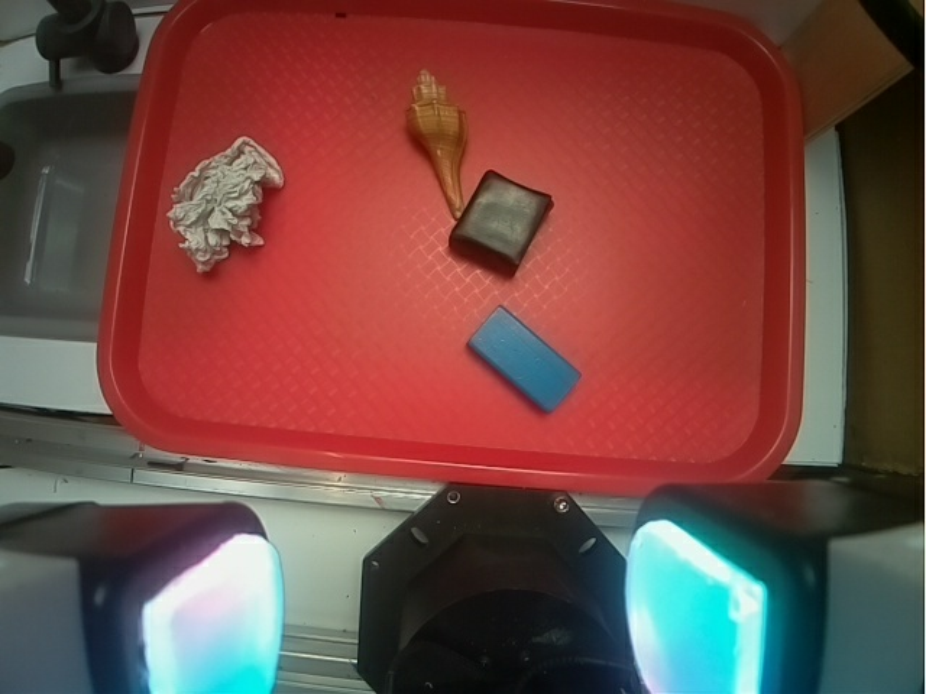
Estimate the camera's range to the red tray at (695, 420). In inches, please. Estimated at 11.2 inches.
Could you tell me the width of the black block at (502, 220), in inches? 1.7 inches or so.
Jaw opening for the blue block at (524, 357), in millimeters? About 31 millimeters, judging by the image.
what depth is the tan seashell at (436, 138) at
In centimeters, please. It's roughly 28.4 centimeters from the lens.
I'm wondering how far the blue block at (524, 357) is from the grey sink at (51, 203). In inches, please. Approximately 13.5 inches.
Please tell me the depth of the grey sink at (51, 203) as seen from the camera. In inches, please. The grey sink at (51, 203) sits about 12.3 inches away.
